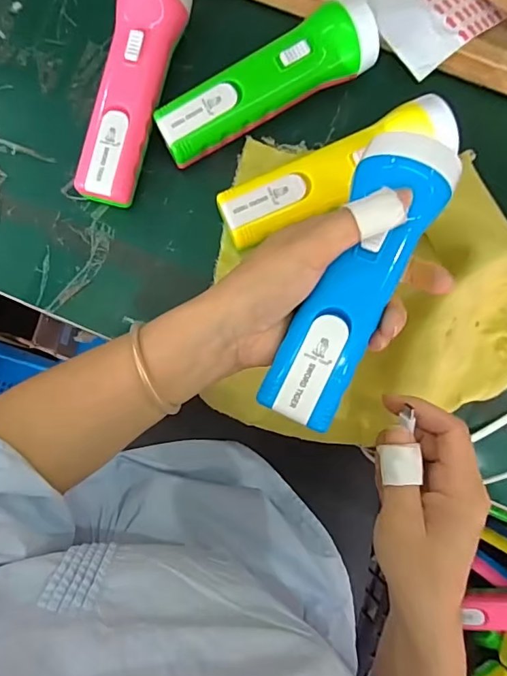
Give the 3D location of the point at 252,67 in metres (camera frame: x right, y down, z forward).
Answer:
(-0.003, -0.190, 0.355)

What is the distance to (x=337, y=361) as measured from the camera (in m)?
0.265

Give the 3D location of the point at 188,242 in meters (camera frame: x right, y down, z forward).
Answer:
(-0.052, -0.074, 0.376)

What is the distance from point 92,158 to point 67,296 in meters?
0.102

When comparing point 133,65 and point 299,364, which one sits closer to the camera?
point 299,364

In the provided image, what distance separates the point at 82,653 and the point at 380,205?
9.62 inches

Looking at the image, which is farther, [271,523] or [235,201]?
[271,523]

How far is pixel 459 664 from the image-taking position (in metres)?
0.314

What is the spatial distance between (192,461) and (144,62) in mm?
341

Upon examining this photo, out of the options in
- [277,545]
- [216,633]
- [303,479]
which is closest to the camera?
[216,633]

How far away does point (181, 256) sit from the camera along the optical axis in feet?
1.234

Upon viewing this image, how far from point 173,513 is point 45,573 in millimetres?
196

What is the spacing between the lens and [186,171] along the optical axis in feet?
1.244

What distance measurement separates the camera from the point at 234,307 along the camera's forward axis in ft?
0.855

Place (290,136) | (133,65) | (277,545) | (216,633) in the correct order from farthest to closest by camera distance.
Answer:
(277,545)
(290,136)
(133,65)
(216,633)

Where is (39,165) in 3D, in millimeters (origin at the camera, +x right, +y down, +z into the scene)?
(-170, -136, 370)

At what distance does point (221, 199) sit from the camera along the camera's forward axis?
351 millimetres

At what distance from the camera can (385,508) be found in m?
0.298

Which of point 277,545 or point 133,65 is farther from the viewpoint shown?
point 277,545

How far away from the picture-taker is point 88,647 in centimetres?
19.7

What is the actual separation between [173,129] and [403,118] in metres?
0.157

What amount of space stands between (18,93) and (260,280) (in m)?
0.281

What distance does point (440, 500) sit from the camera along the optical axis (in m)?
0.290
